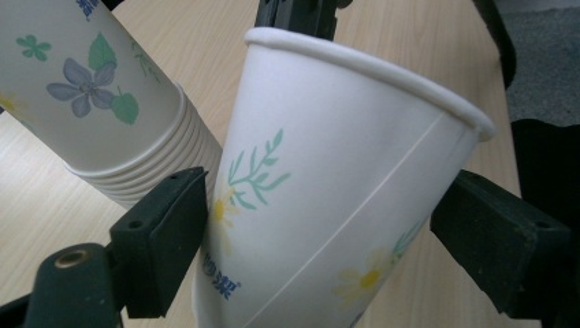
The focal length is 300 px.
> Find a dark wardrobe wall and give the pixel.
Dark wardrobe wall not found.
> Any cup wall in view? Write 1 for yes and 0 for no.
1
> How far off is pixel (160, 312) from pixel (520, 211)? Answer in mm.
83 mm.
